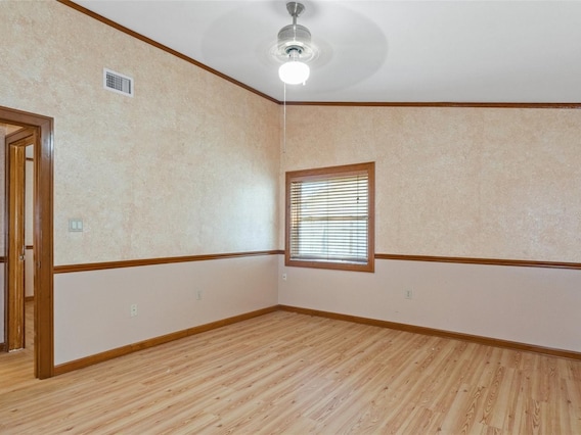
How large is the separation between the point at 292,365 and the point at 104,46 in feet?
11.3

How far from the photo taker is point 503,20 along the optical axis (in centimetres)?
278

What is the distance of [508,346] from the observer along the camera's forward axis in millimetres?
4136

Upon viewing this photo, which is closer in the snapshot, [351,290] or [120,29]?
[120,29]

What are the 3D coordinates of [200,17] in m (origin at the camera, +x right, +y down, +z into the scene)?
(-0.78, -1.73, 3.26)

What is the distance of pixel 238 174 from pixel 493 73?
122 inches

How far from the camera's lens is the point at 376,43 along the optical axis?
11.0ft

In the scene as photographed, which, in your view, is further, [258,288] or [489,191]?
[258,288]

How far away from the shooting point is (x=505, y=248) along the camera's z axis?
4.21m

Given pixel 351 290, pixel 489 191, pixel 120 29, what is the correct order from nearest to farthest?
pixel 120 29 → pixel 489 191 → pixel 351 290

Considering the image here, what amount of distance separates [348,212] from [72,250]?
337cm

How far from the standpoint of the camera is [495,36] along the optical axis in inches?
118

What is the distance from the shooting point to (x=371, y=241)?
501 cm

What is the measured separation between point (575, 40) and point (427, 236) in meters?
2.42

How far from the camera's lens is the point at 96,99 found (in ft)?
11.3

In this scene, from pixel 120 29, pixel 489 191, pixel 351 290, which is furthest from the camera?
pixel 351 290

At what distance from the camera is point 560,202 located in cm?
396

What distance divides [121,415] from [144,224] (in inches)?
73.5

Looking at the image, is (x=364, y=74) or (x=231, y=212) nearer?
(x=364, y=74)

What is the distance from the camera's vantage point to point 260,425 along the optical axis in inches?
97.0

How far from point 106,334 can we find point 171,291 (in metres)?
0.80

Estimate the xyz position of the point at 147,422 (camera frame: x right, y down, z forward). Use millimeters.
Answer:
(-940, 1350, 2472)

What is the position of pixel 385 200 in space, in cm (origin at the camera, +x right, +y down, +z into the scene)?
(123, -22, 493)
